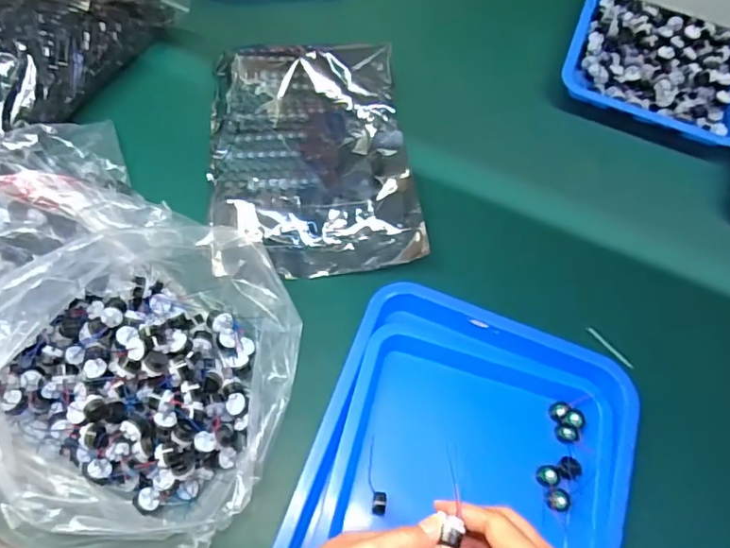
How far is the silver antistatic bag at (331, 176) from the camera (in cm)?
70.3
